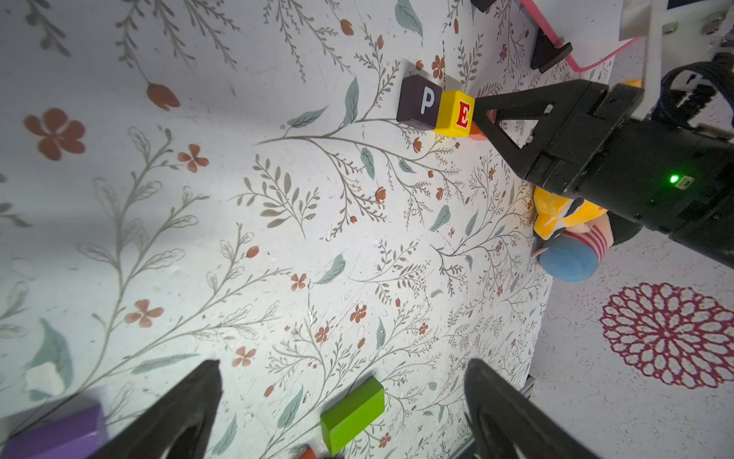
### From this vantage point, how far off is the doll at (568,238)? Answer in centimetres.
Depth: 39.4 cm.

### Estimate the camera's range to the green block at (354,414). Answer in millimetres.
It's 218 mm away.

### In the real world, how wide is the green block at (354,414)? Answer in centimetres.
Just about 3.5 cm.

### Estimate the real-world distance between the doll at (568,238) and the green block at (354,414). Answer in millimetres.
I get 401 mm.

